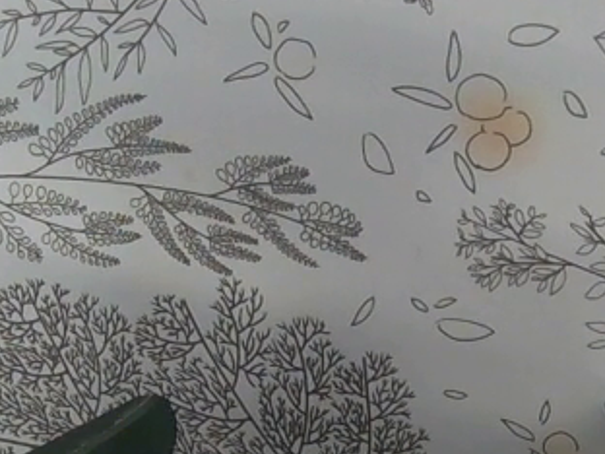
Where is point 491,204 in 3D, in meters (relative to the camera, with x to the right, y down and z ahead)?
(0.037, -0.004, 0.146)

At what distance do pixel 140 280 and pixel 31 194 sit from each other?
30mm

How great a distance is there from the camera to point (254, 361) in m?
0.16

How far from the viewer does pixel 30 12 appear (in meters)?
0.17

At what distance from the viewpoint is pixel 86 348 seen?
0.17 m

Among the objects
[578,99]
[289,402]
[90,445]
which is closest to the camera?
[90,445]

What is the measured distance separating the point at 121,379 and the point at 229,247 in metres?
0.04

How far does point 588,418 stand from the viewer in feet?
0.48

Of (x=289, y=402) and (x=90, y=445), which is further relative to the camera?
(x=289, y=402)

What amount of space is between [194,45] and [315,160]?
0.107 ft

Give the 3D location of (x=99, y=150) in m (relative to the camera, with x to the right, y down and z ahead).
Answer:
(-0.042, -0.015, 0.167)

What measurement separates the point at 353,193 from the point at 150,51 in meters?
0.05

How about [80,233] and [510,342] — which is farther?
[80,233]

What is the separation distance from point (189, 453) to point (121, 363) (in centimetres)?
2.5

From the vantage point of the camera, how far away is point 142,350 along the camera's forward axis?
0.17 meters

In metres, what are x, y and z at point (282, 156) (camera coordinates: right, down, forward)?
(-0.004, -0.014, 0.157)

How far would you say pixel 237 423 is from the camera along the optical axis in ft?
0.55

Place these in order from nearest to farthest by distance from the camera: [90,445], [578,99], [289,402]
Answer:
1. [90,445]
2. [578,99]
3. [289,402]

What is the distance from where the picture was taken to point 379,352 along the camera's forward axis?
156 mm

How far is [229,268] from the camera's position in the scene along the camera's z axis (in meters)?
0.16

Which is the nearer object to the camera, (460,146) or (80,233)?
(460,146)

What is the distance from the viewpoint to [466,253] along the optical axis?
0.487 feet
